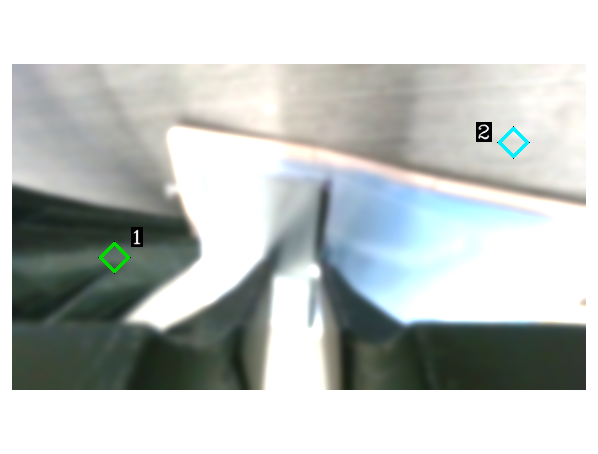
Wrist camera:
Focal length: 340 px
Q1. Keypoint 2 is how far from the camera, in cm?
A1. 10.0 centimeters

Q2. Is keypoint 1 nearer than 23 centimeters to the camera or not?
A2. yes

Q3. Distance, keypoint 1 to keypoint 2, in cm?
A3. 14.6 centimeters

